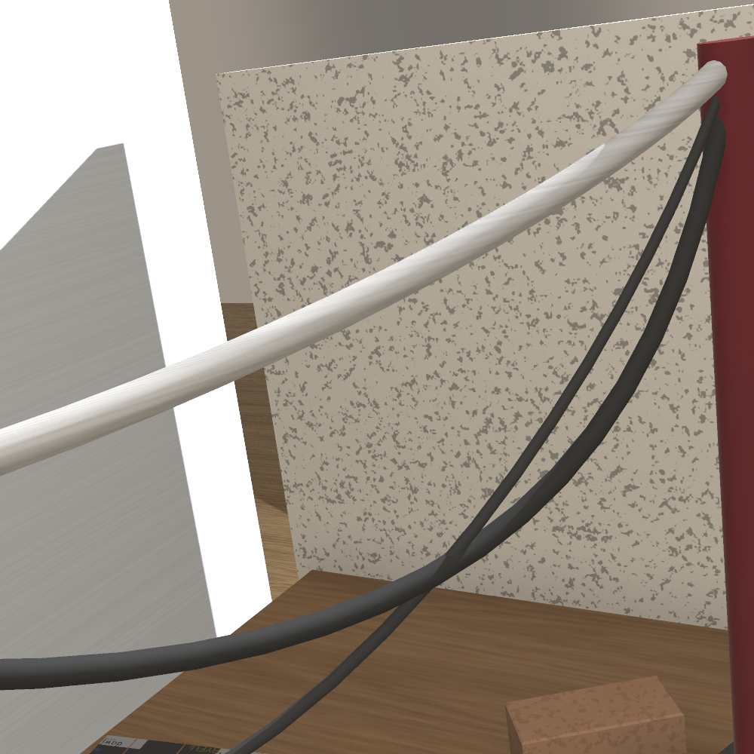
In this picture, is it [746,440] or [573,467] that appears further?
[746,440]

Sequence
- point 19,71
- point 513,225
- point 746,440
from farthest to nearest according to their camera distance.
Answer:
point 19,71, point 746,440, point 513,225

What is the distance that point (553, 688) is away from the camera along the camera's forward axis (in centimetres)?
56.5

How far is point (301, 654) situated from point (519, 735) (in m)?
0.176

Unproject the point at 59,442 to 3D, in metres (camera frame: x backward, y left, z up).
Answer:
(-0.223, 0.060, -0.013)

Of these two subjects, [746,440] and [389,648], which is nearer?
[746,440]

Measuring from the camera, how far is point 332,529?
71.0cm

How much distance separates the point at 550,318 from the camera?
592mm

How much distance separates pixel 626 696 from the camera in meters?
0.499

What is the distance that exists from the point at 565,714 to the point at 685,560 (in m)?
0.138

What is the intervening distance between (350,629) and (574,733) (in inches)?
7.63

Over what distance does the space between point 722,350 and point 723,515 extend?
5.9cm

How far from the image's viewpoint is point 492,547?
30.7cm

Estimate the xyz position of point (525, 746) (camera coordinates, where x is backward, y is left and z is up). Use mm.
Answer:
(-477, -61, -151)

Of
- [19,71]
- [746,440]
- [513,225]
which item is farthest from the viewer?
[19,71]

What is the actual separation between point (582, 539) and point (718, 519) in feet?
0.248

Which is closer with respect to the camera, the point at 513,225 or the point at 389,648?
the point at 513,225

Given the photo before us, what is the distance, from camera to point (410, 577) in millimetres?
292

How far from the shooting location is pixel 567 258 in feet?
1.895

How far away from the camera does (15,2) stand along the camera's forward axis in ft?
1.909

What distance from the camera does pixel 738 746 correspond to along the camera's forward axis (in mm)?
415

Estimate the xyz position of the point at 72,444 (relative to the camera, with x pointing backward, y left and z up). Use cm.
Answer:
(-22.5, 5.9, -1.3)

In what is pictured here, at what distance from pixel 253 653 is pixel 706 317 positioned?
355 mm
